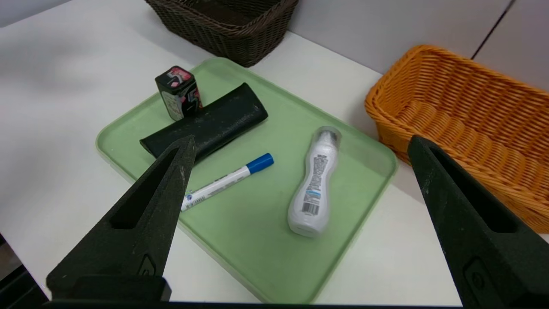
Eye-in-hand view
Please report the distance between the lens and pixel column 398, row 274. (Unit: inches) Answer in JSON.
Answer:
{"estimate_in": 13}
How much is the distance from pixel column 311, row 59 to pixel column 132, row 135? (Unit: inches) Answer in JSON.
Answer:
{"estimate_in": 14}
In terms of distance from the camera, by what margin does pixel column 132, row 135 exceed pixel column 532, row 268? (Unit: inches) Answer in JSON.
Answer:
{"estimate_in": 14}
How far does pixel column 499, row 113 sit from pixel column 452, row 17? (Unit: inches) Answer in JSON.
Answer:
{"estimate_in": 6}
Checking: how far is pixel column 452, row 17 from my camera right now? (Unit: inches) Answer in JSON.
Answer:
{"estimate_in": 15}
